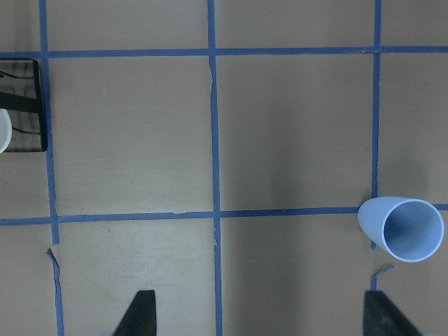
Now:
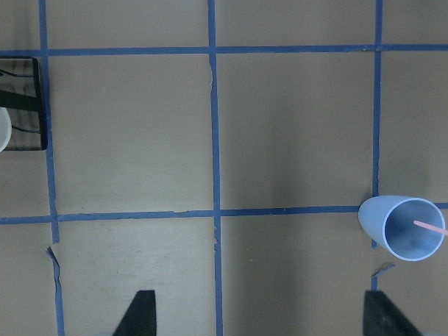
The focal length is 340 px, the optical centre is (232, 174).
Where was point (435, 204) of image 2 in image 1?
[434, 205]
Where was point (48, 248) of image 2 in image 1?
[48, 249]
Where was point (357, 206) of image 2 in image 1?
[357, 208]
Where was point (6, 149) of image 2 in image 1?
[6, 151]
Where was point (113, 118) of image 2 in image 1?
[113, 119]
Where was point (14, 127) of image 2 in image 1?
[14, 128]
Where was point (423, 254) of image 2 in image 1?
[422, 255]
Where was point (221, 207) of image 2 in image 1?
[221, 208]
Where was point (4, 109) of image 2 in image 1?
[5, 110]
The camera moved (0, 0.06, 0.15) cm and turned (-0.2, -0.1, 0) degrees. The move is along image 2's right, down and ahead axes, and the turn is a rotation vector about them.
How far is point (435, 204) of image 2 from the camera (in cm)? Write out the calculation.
Match in image 1: (434, 205)
Lens distortion: small
Corrected for the turn = (434, 205) rotated by (0.2, 0.1, 0) degrees = (435, 204)
Parallax in x = 435 - 435 = 0 px, too small to triangulate
Estimated depth: about 52.4 cm
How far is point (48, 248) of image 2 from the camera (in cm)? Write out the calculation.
Match in image 1: (48, 249)
Lens distortion: small
Corrected for the turn = (48, 249) rotated by (0.2, 0.1, 0) degrees = (49, 248)
Parallax in x = 49 - 48 = 1 px, too small to triangulate
Estimated depth: about 51.0 cm
